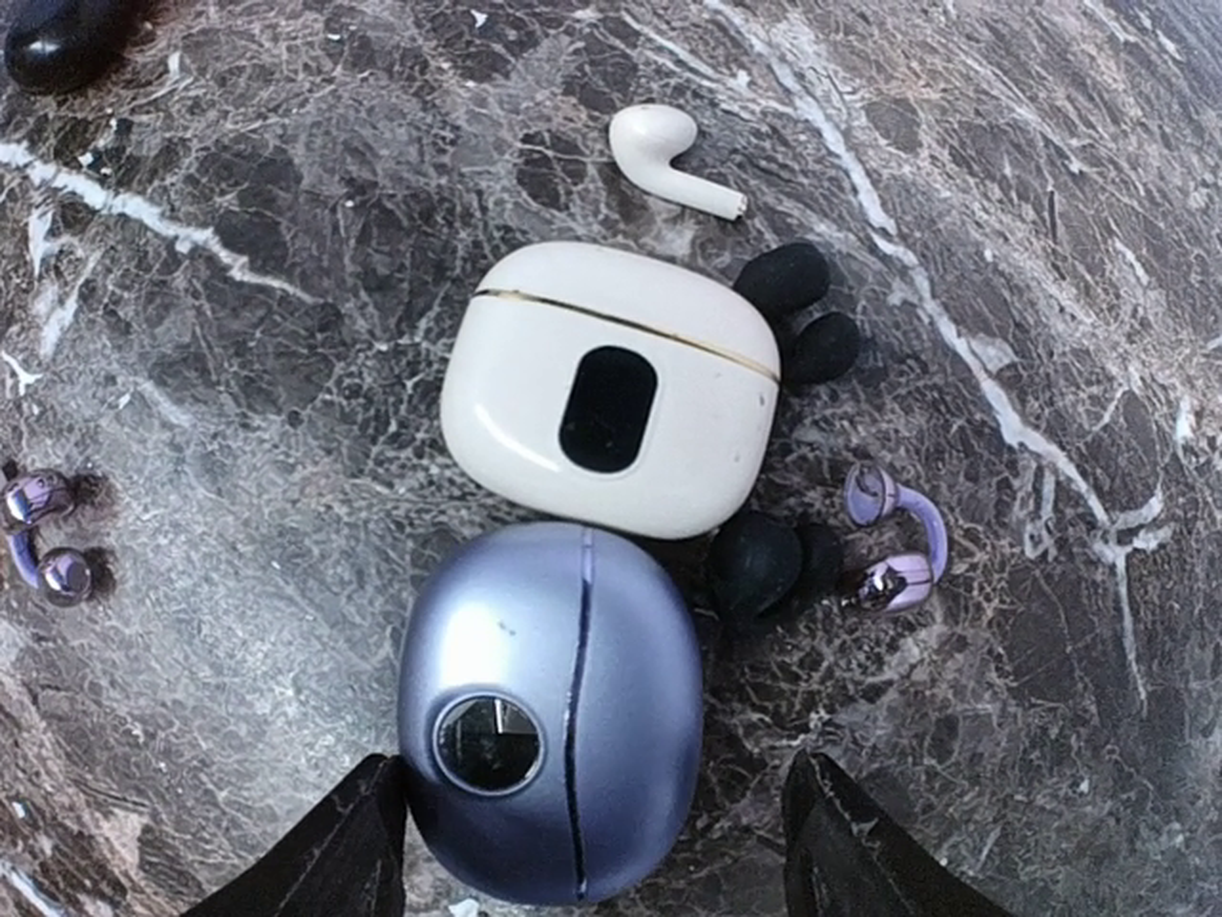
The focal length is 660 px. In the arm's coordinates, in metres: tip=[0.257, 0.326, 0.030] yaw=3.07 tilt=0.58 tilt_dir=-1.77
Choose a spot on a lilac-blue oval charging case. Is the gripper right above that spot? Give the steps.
Lilac-blue oval charging case: at (556, 709)
Going straight down, the gripper lands at: (595, 792)
Error right in the picture ~ -0.006 m
Error up in the picture ~ 0.018 m
Picture right, in the arm's axes = (cos(yaw), sin(yaw)) = (cos(3.07), sin(3.07)) = (-0.997, 0.072)
Picture up, in the arm's axes = (-sin(yaw), cos(yaw)) = (-0.072, -0.997)
Move = error right * picture right + error up * picture up = -0.006 * (-0.997, 0.072) + 0.018 * (-0.072, -0.997) = (0.005, -0.018) m
Target = tip + move = (0.257, 0.326) + (0.005, -0.018) = (0.262, 0.308) m
Distance to move = sqrt(0.005**2 + (-0.018)**2) = 0.019 m
Lined up (within 0.02 m)? 0.019 < 0.02, so yes
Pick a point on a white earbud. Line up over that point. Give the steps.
White earbud: at (674, 151)
Going straight down, the gripper lands at: (595, 792)
Error right in the picture ~ 0.017 m
Error up in the picture ~ 0.114 m
Picture right, in the arm's axes = (cos(yaw), sin(yaw)) = (cos(3.07), sin(3.07)) = (-0.997, 0.072)
Picture up, in the arm's axes = (-sin(yaw), cos(yaw)) = (-0.072, -0.997)
Move = error right * picture right + error up * picture up = 0.017 * (-0.997, 0.072) + 0.114 * (-0.072, -0.997) = (-0.025, -0.112) m
Target = tip + move = (0.257, 0.326) + (-0.025, -0.112) = (0.232, 0.214) m
Distance to move = sqrt((-0.025)**2 + (-0.112)**2) = 0.115 m
Already lined up (within 0.02 m)? 0.115 >= 0.02, so no
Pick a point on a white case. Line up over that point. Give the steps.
White case: at (611, 413)
Going straight down, the gripper lands at: (595, 792)
Error right in the picture ~ 0.002 m
Error up in the picture ~ 0.058 m
Picture right, in the arm's axes = (cos(yaw), sin(yaw)) = (cos(3.07), sin(3.07)) = (-0.997, 0.072)
Picture up, in the arm's axes = (-sin(yaw), cos(yaw)) = (-0.072, -0.997)
Move = error right * picture right + error up * picture up = 0.002 * (-0.997, 0.072) + 0.058 * (-0.072, -0.997) = (-0.006, -0.058) m
Target = tip + move = (0.257, 0.326) + (-0.006, -0.058) = (0.251, 0.268) m
Distance to move = sqrt((-0.006)**2 + (-0.058)**2) = 0.058 m
Already lined up (within 0.02 m)? 0.058 >= 0.02, so no
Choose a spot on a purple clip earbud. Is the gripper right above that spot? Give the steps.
Purple clip earbud: at (907, 575)
Going straight down, the gripper lands at: (595, 792)
Error right in the picture ~ 0.054 m
Error up in the picture ~ 0.033 m
Picture right, in the arm's axes = (cos(yaw), sin(yaw)) = (cos(3.07), sin(3.07)) = (-0.997, 0.072)
Picture up, in the arm's axes = (-sin(yaw), cos(yaw)) = (-0.072, -0.997)
Move = error right * picture right + error up * picture up = 0.054 * (-0.997, 0.072) + 0.033 * (-0.072, -0.997) = (-0.056, -0.029) m
Target = tip + move = (0.257, 0.326) + (-0.056, -0.029) = (0.201, 0.297) m
Distance to move = sqrt((-0.056)**2 + (-0.029)**2) = 0.063 m
Lined up (within 0.02 m)? 0.063 >= 0.02, so no
